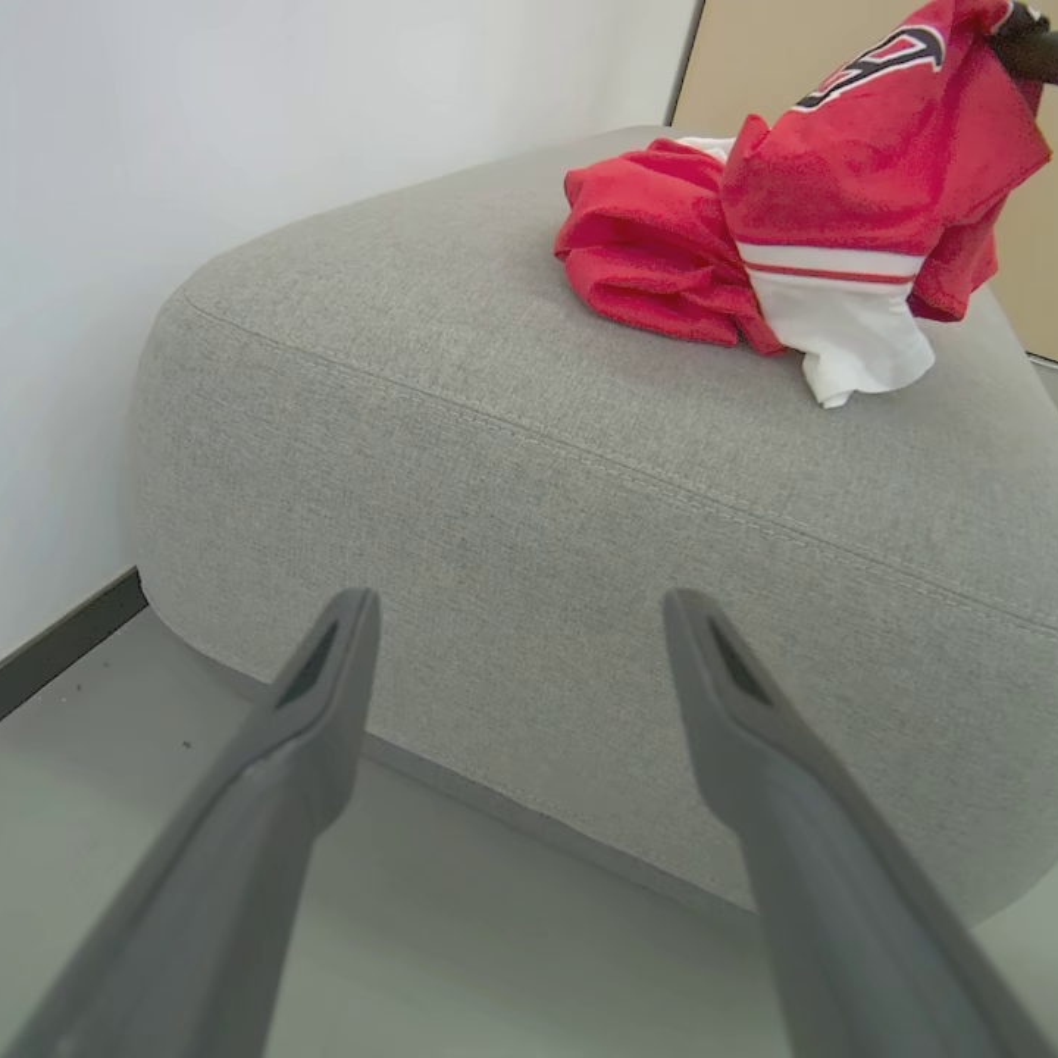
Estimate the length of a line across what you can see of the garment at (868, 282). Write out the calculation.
Physical span ~ 12.8 cm
Edges: (787, 112), (914, 379)
Span in the image = sqrt((914 - 787)**2 + (379 - 112)**2) = 296 px
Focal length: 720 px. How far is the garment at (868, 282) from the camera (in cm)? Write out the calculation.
Distance from the camera = focal length * physical span / span in the image = 720 * 12.8 / 296 = 31.1 cm
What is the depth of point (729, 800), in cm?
8.1
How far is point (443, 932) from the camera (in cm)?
44.0
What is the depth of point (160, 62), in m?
0.417
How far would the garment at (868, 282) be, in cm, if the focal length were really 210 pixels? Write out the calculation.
Distance from the camera = focal length * physical span / span in the image = 210 * 12.8 / 296 = 9.1 cm
